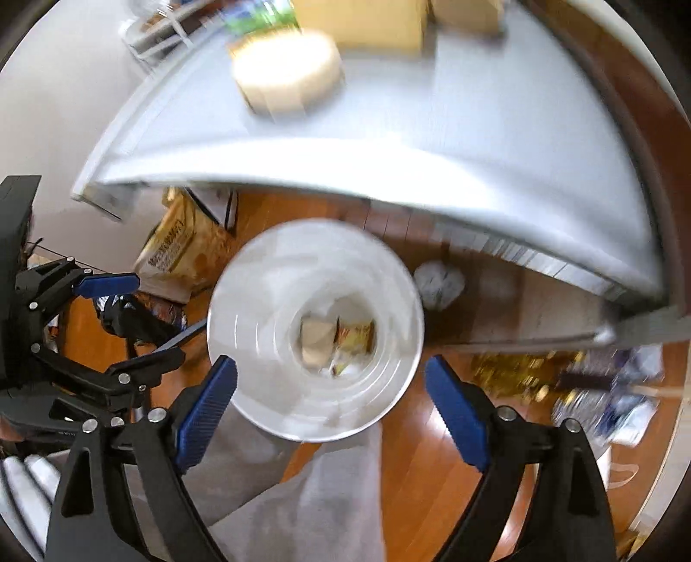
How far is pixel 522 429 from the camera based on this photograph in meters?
0.060

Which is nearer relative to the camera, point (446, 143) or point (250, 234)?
point (446, 143)

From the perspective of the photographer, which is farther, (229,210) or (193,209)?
(229,210)

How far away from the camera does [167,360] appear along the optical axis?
13.6cm

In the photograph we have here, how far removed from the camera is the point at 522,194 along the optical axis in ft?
0.246

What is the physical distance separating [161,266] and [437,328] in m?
0.828

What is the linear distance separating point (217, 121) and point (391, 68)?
0.103m

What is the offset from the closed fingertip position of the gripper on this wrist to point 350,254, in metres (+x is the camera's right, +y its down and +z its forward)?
(0.025, -0.090, 0.251)

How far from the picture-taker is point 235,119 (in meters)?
0.116

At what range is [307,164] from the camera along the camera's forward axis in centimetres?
9.2

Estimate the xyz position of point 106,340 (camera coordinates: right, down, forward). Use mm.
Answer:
(-1139, 245, 961)

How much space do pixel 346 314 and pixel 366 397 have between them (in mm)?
209

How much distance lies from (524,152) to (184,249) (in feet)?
2.650

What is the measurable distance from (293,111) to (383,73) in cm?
5.6

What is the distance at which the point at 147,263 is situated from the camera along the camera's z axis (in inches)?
24.38

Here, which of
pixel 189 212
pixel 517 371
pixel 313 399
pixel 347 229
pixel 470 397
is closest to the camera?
pixel 470 397

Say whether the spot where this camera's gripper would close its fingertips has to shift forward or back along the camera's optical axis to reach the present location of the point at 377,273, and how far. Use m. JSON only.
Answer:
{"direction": "forward", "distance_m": 0.245}

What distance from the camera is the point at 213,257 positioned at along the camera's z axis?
819mm

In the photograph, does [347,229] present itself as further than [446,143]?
Yes

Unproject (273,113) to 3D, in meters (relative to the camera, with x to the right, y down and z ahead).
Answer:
(-0.029, -0.087, 0.108)

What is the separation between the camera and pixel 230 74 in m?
0.134

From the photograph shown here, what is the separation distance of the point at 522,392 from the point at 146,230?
1.109 meters

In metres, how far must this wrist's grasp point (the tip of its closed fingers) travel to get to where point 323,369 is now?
0.408

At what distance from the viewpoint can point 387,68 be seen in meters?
0.108

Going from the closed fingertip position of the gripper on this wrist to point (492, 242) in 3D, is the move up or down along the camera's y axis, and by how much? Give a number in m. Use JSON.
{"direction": "up", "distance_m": 0.056}

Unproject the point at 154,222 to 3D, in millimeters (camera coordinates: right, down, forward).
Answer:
(-529, -204, 643)

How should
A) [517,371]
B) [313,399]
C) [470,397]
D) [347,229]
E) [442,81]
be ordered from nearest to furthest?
[470,397] → [442,81] → [347,229] → [313,399] → [517,371]
